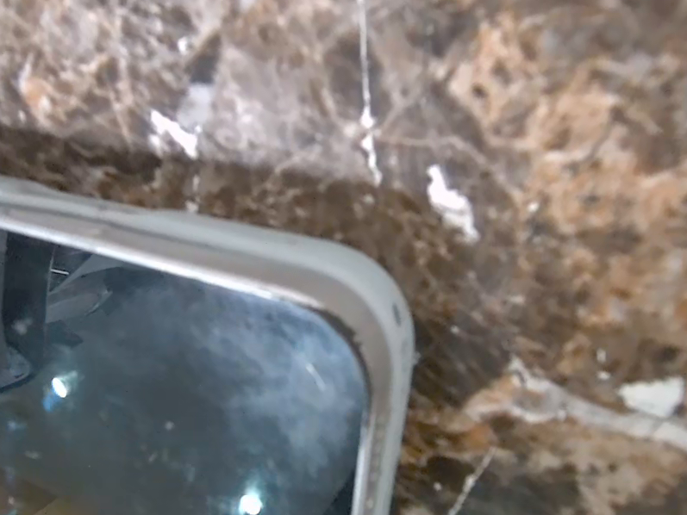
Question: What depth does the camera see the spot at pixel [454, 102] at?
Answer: 2.9 inches

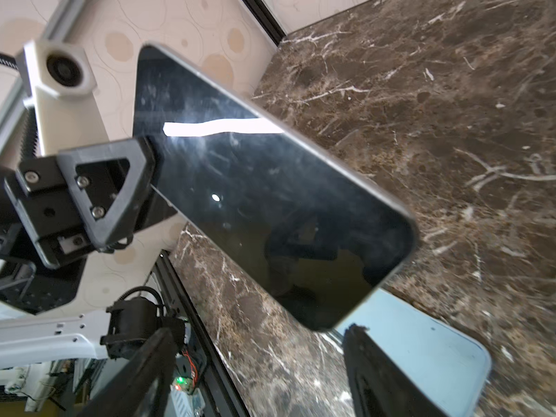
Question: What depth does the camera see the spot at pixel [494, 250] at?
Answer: 9.1 inches

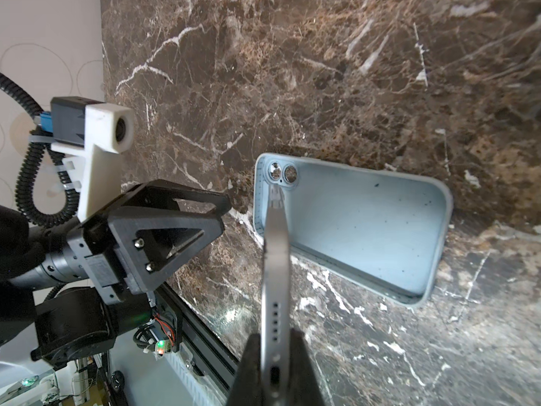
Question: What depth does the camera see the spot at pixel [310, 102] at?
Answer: 7.6 inches

